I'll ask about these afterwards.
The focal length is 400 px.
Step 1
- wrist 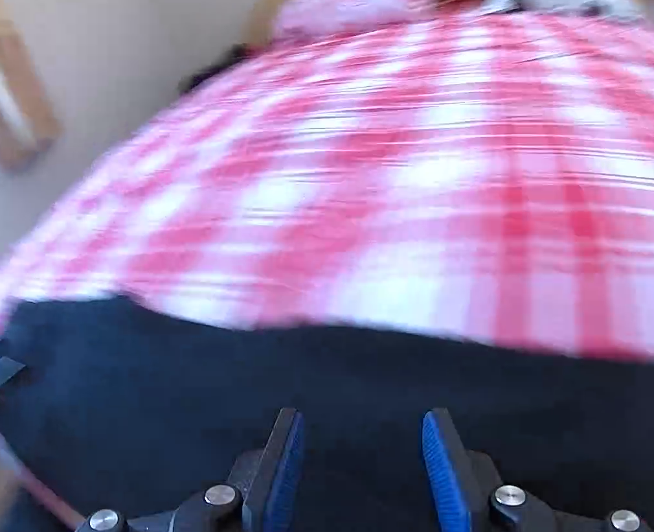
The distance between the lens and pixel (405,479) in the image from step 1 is 137 mm.
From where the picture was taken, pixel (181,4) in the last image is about 1681 mm away.
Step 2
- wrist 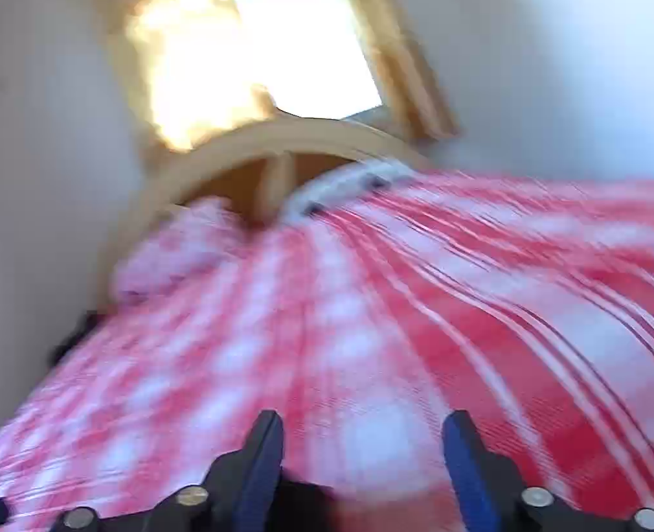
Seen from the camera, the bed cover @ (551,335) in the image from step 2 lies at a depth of 250 mm.
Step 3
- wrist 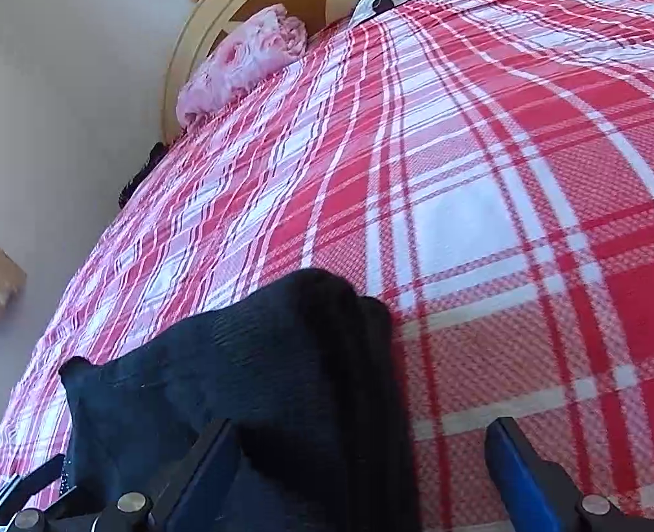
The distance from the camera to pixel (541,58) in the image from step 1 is 571 mm.
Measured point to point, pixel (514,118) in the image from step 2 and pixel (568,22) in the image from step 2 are 720 mm apart.
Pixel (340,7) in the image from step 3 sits 1460 mm from the camera.
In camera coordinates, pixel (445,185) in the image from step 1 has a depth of 290 mm.
